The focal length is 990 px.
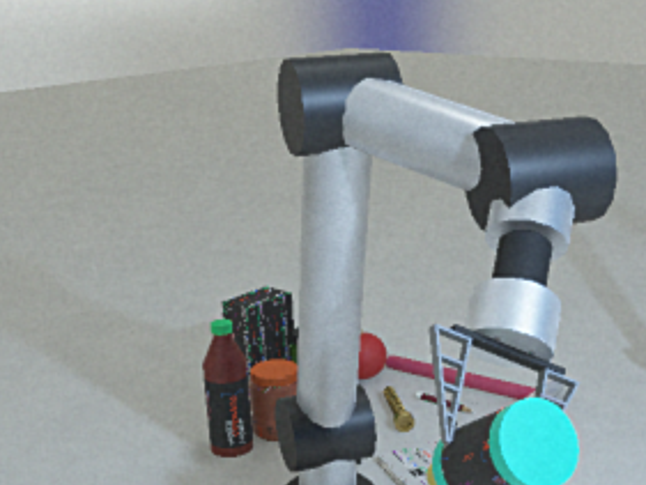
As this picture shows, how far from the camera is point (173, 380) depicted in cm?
169.3

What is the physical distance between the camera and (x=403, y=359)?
5.480ft

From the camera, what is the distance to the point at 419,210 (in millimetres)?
2763

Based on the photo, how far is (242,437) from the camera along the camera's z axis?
1.41 metres

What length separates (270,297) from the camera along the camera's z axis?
1573mm

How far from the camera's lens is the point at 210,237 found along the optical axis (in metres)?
2.58

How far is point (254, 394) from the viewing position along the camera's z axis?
144.2 cm

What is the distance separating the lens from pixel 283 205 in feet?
9.45

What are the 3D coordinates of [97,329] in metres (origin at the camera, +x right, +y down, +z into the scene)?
(-0.440, 0.171, 1.953)

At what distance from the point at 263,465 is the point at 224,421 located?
0.273ft

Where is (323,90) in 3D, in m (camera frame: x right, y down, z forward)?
(0.000, -0.141, 0.951)

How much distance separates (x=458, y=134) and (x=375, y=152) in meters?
0.10

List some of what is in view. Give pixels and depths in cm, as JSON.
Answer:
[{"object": "bottle", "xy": [226, 394], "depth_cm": 138.4}, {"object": "hammer", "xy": [472, 380], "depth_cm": 158.6}]
